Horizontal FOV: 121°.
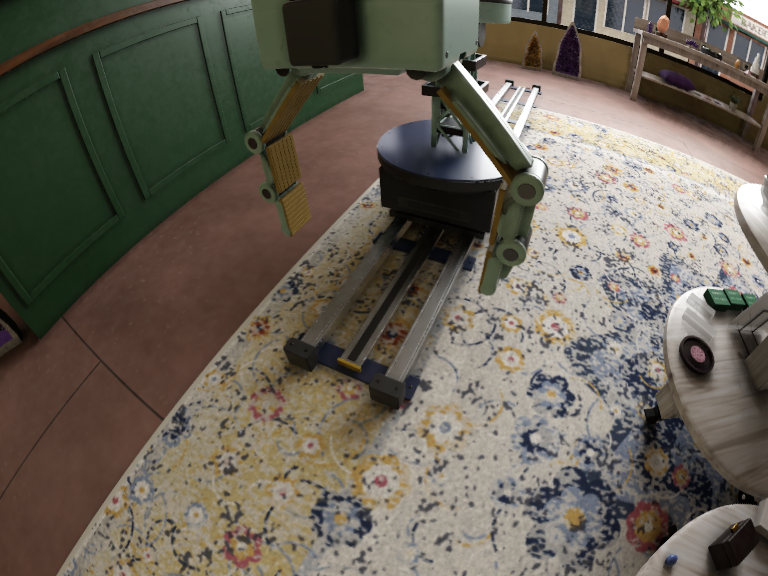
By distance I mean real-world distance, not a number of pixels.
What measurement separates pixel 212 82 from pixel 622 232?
71.17 inches

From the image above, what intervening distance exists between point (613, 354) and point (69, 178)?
1787mm

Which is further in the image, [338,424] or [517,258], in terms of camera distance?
[338,424]

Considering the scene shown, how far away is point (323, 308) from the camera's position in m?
0.97

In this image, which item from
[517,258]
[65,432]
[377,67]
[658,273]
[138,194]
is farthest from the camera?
[138,194]

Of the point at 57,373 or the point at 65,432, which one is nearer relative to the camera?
the point at 65,432

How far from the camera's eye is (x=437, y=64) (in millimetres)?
150

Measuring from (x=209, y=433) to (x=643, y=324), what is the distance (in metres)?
1.18

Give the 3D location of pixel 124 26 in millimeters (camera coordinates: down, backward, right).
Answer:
(-949, -836, -942)

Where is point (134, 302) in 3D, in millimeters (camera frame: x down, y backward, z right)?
(49, -1028, -841)

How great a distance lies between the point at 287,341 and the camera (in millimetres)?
897

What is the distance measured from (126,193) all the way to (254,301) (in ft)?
2.52

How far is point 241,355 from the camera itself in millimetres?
869

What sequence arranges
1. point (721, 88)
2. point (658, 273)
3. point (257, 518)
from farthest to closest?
point (721, 88), point (658, 273), point (257, 518)

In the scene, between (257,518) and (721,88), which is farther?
(721,88)

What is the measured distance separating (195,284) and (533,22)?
4019 millimetres

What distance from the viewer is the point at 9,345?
871mm

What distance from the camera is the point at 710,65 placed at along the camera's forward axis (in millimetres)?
1891

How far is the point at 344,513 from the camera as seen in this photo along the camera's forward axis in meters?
0.60

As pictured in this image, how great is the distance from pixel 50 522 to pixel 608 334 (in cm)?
156.5

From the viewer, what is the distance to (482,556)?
1.718 ft

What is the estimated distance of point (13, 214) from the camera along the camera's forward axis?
2.388ft

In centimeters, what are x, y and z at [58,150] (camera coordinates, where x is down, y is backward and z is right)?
(-46.6, -81.9, -110.3)
